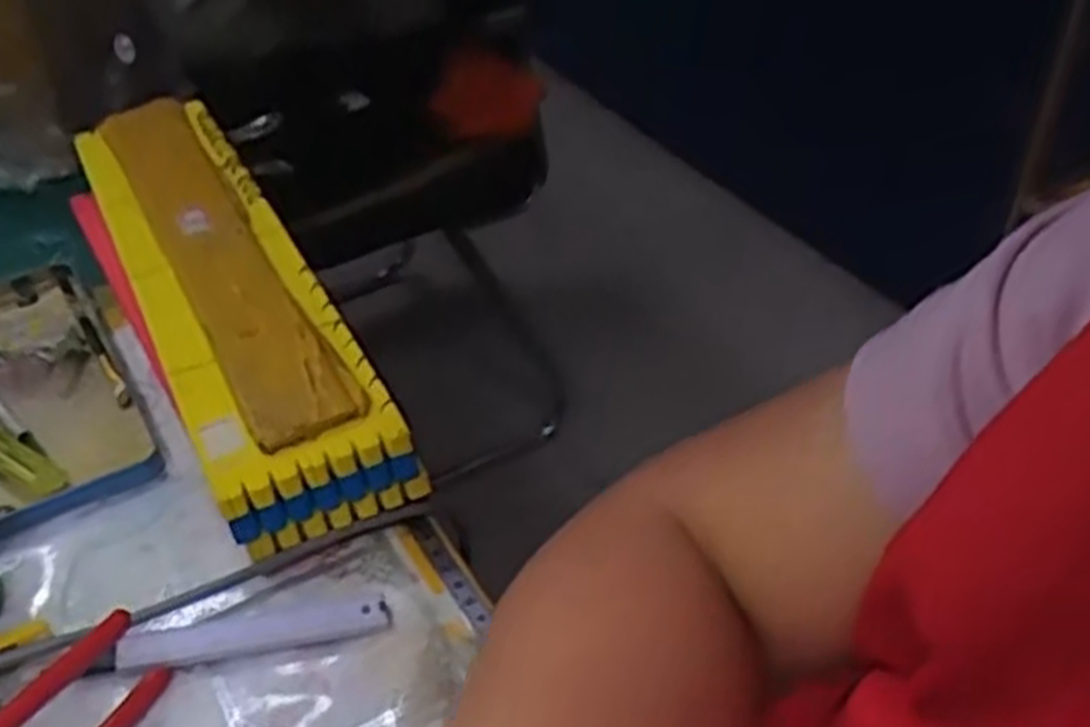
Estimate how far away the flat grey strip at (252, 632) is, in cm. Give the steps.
Endpoints: (114, 656), (390, 609)
Real size ≈ 10.7 cm
Size in pixels = √((390 − 114)² + (656 − 609)²) = 280 px
Focal length ≈ 1060 px
Depth = focal length × real size / size in pixels = 1060 × 10.7 / 280 = 40.5 cm
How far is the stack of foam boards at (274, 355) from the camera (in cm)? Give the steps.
Endpoints: (154, 100), (337, 527)
Real size ≈ 22.7 cm
Size in pixels = √((337 − 154)² + (527 − 100)²) = 465 px
Depth = focal length × real size / size in pixels = 1060 × 22.7 / 465 = 51.7 cm
